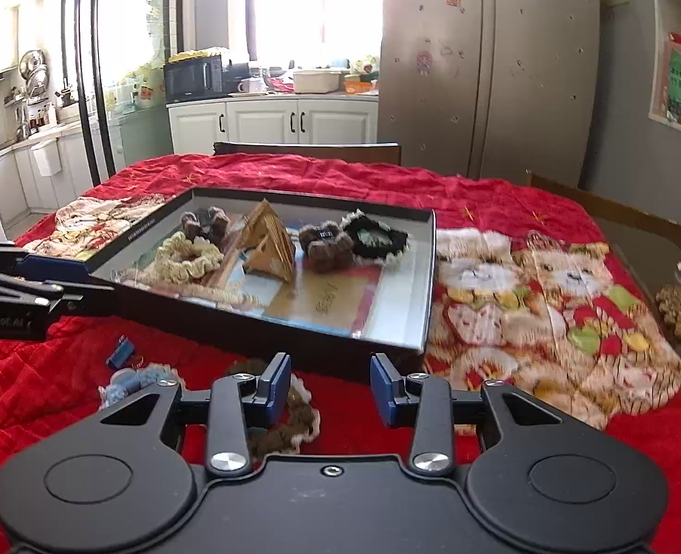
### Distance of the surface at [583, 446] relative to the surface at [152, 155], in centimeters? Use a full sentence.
The surface at [152, 155] and the surface at [583, 446] are 247.4 cm apart.

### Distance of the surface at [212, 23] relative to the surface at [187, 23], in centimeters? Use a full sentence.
The surface at [187, 23] and the surface at [212, 23] are 19.2 cm apart.

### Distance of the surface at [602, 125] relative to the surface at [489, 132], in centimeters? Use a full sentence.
The surface at [489, 132] and the surface at [602, 125] are 53.3 cm apart.

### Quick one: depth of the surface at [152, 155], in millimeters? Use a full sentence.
Measured from the camera, the surface at [152, 155] is 1975 mm away.

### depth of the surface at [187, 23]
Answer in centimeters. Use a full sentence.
Along the camera's viewing axis, the surface at [187, 23] is 175.2 cm out.

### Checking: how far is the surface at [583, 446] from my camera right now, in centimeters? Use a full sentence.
The distance between the lens and the surface at [583, 446] is 5.2 cm.

